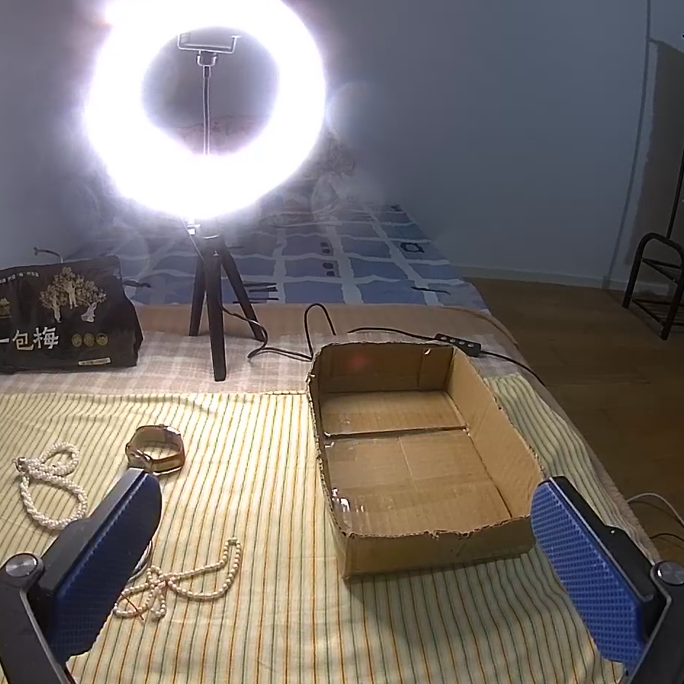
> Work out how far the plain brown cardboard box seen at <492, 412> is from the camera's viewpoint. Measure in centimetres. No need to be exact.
approx. 42 centimetres
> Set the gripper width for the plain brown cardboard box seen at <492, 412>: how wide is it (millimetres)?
approx. 190 millimetres
